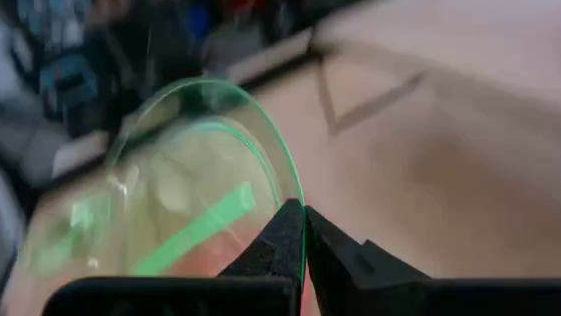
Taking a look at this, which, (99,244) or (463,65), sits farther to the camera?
(99,244)

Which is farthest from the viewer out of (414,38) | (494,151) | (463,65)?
(494,151)

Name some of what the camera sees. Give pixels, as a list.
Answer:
- green plate (185, 193)

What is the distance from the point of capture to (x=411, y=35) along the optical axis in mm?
298

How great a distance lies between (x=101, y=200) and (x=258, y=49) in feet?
10.154

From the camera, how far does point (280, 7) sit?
2679 millimetres

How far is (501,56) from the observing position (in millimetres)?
228

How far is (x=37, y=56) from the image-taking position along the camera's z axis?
6.958ft

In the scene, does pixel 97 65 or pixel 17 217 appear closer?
pixel 17 217

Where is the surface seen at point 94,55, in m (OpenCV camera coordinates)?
(-1.352, -0.744, 2.265)

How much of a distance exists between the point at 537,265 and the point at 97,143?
74.1 centimetres

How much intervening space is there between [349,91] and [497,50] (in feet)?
1.044

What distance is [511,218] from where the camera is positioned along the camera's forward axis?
292 millimetres

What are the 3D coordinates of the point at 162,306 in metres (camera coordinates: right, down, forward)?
(-0.013, 0.017, 0.036)

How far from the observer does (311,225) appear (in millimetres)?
90

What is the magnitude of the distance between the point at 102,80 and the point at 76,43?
11.53 inches

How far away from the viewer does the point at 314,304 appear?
28.6cm

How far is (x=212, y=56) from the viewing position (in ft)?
11.400
